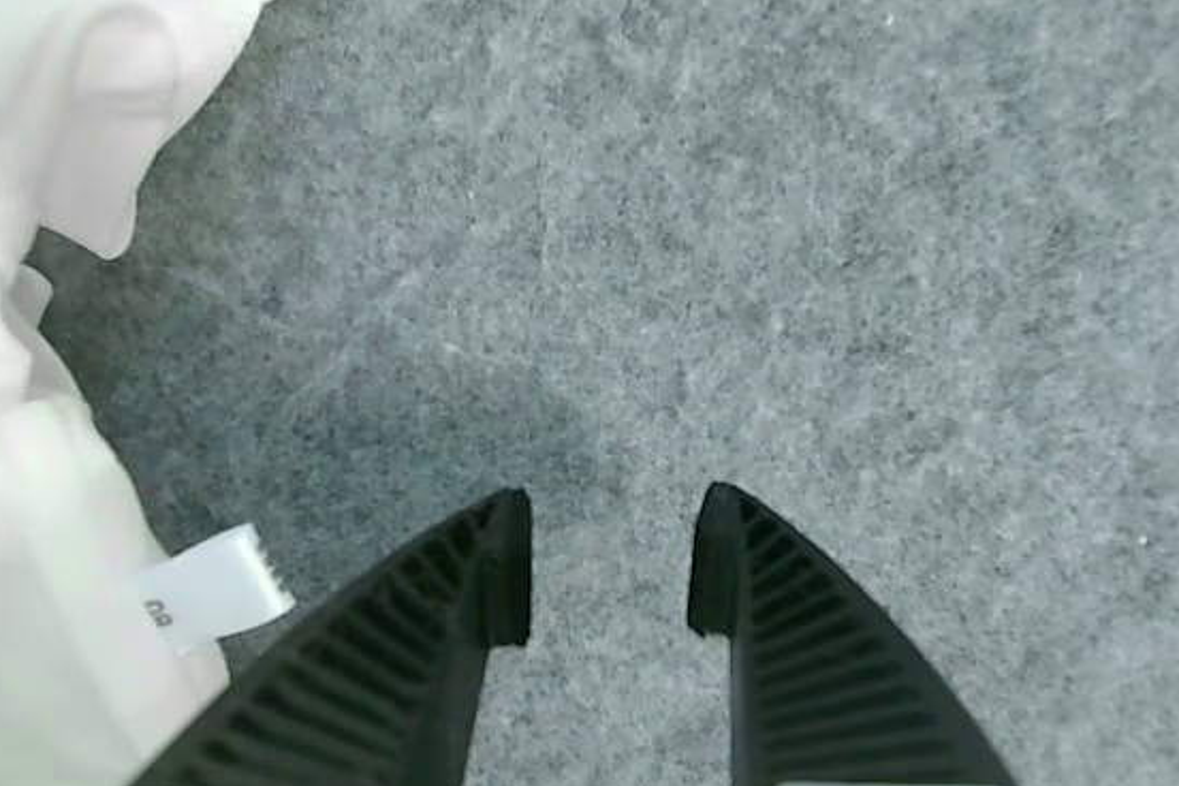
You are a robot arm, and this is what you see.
<question>At which pixel can you see the small white label, and how far away, in metres? Write "NOT_FOUND" for anything that's not in the picture.</question>
<answer>(206,590), 0.130 metres</answer>
